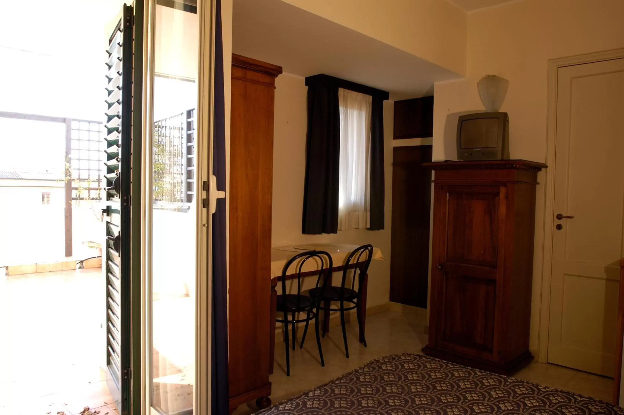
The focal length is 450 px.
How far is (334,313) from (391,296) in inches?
37.2

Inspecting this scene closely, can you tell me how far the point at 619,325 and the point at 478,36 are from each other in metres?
2.47

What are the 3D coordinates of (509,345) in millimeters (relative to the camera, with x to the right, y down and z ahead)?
(1395, 973, 3150)

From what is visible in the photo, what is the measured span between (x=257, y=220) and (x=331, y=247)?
4.71ft

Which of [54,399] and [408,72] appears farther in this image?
[408,72]

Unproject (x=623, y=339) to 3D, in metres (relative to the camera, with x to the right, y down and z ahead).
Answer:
(1.81, 0.77, 2.60)

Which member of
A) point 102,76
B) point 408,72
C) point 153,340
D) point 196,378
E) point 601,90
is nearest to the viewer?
point 196,378

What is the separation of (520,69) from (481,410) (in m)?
2.98

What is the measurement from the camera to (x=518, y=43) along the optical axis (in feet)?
11.6

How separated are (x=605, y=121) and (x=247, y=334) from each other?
284cm

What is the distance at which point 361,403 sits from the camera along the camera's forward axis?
4.62 feet

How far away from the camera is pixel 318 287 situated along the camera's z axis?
12.6ft

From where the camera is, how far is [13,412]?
2494 mm

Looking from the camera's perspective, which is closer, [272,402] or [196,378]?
[196,378]

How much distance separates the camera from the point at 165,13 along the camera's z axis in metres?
1.86

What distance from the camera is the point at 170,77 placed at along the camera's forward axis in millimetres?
1805

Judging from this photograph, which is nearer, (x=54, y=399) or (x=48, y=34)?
(x=54, y=399)

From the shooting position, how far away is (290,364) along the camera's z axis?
10.8 feet

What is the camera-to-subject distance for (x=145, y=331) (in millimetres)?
1971

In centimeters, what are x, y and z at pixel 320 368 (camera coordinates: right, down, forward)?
(6, 116, 323)

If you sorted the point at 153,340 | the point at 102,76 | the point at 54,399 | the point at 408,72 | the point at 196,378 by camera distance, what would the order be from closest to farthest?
the point at 196,378 < the point at 153,340 < the point at 54,399 < the point at 408,72 < the point at 102,76

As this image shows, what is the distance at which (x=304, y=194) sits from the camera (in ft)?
13.2

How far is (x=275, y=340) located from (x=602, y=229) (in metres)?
2.60
